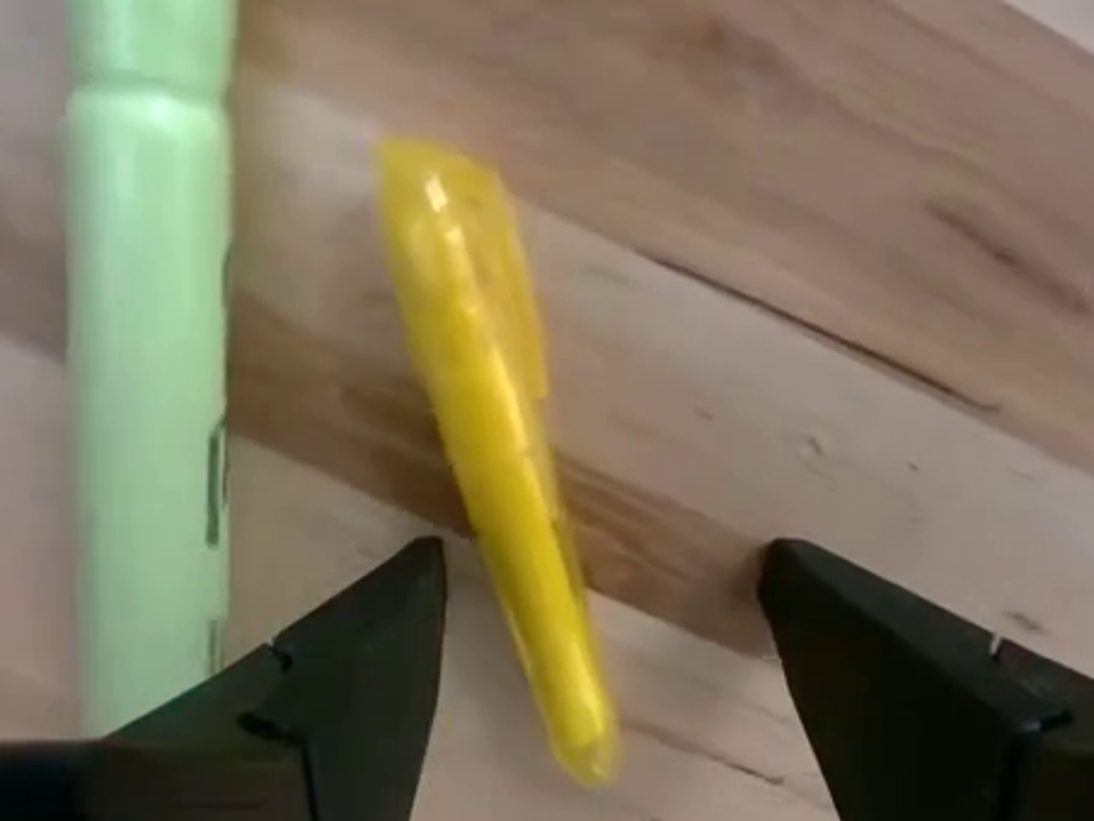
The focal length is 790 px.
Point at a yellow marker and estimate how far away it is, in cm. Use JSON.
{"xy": [458, 257], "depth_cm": 8.8}
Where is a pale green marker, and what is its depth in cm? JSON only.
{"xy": [151, 44], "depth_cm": 8.1}
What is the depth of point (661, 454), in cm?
10.4
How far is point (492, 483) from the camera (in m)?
0.095
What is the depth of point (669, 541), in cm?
10.7
